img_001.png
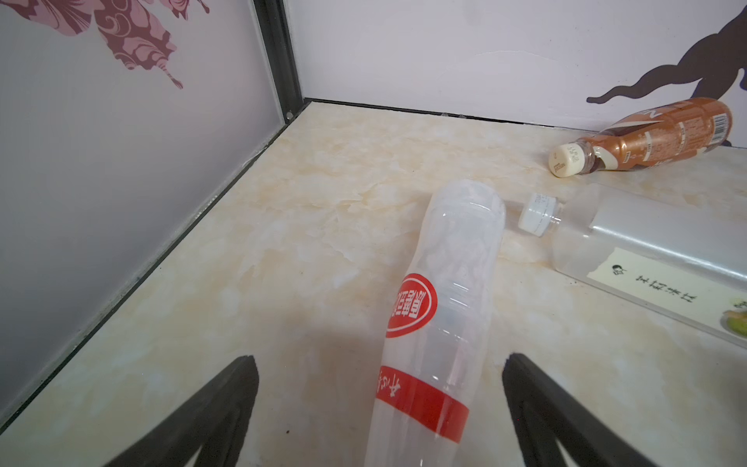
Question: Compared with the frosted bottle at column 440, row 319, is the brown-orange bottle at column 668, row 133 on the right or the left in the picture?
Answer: right

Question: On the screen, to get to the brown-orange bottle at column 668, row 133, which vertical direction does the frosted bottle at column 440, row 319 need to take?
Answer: up

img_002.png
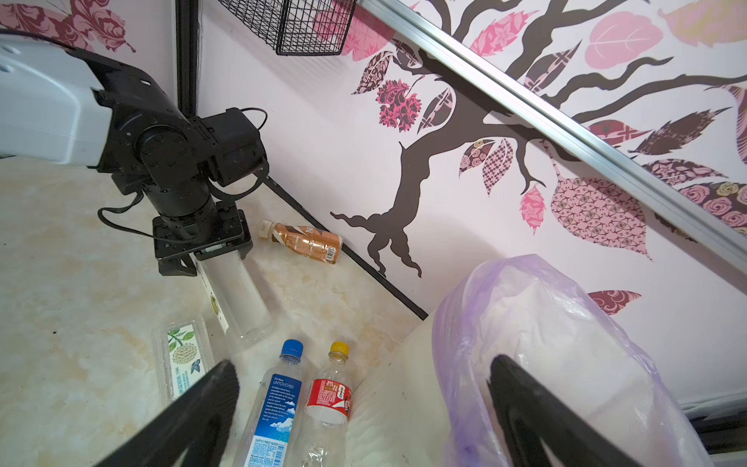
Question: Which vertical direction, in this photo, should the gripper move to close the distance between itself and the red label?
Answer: down

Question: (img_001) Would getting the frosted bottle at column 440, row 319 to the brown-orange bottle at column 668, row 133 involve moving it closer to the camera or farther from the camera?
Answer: farther

